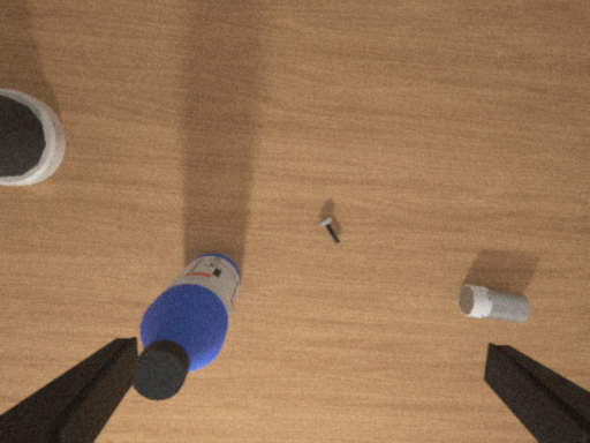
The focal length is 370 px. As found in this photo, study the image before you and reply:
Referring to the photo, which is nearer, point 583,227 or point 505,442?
point 583,227

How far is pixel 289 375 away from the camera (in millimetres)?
412

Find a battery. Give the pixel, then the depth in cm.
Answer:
[493, 303], 38.1 cm

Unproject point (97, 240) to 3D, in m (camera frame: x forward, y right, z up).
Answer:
(0.381, -0.205, -0.020)

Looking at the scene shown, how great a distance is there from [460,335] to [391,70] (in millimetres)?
301

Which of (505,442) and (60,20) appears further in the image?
(505,442)

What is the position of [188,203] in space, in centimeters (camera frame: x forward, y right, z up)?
(38.2, -11.1, 1.9)

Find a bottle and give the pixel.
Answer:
(186,324)

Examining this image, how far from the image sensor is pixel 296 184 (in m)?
0.39

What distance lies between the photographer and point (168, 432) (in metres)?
0.41

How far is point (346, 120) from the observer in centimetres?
38.2

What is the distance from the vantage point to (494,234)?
1.333 feet

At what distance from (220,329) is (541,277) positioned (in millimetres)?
367

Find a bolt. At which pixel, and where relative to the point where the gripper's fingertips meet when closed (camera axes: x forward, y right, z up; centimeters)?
(330, 228), offset (27.7, 3.1, 3.3)

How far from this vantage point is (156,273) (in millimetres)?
389

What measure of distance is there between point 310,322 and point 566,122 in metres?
0.35

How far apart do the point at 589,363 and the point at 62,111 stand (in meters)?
0.65

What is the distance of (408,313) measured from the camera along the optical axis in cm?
41.1

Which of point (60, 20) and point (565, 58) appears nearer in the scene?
point (60, 20)

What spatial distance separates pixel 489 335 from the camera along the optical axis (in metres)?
0.42
